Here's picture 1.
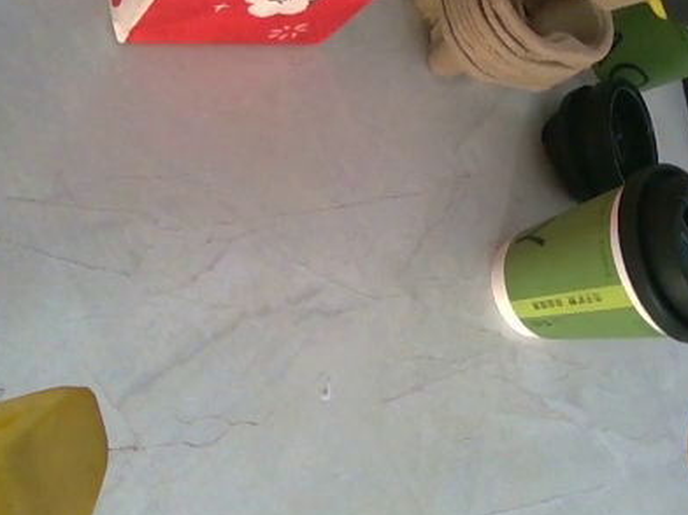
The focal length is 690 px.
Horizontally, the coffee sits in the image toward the right.
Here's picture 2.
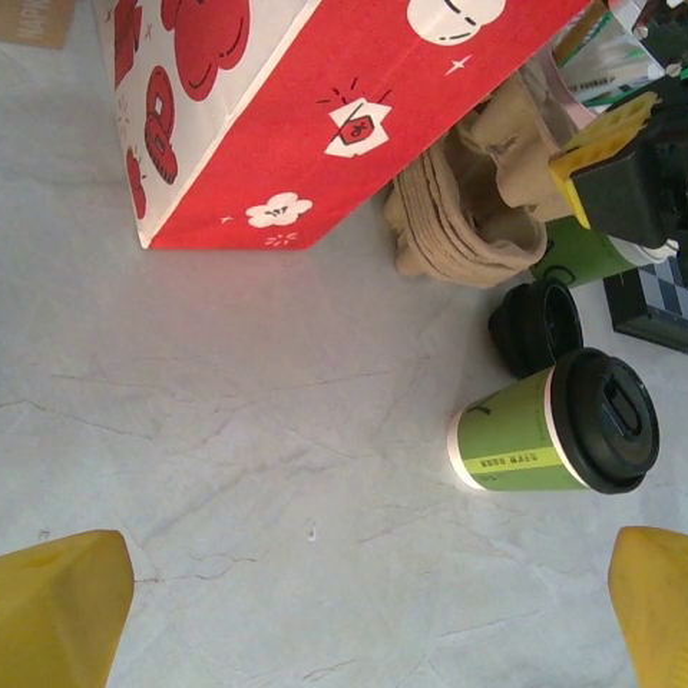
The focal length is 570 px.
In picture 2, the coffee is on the right.
